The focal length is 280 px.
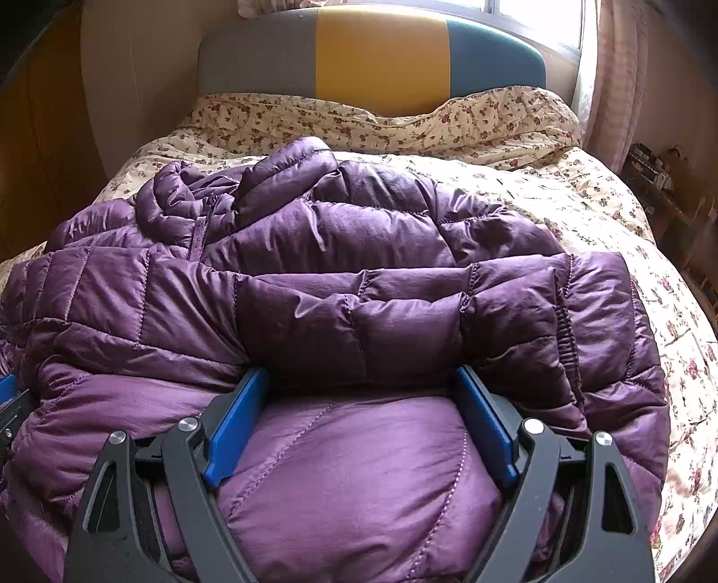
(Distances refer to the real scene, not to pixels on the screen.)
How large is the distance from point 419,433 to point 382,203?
12.7 centimetres

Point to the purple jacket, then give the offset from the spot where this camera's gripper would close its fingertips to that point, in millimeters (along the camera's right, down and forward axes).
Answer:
[359,287], offset (-1, -42, -6)

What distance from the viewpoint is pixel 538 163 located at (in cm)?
60.5

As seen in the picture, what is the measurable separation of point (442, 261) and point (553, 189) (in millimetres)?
468

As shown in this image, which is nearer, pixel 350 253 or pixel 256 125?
pixel 350 253

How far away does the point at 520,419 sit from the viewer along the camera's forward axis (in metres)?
0.071

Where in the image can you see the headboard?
(372,58)

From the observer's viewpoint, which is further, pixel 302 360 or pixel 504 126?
pixel 504 126

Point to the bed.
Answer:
[605, 215]

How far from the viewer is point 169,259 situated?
0.113 metres

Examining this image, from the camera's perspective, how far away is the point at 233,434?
0.237 feet

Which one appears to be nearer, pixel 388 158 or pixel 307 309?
pixel 307 309

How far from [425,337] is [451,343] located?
12mm

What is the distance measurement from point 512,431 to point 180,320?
0.427 ft

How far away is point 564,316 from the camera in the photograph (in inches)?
3.59

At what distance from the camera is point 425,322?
104mm

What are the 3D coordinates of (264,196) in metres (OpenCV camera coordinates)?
(-0.060, -0.066, 0.159)

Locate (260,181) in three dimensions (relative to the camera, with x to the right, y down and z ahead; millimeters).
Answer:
(-66, -79, 164)

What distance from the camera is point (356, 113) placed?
0.574 meters

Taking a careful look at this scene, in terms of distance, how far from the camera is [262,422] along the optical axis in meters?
0.092
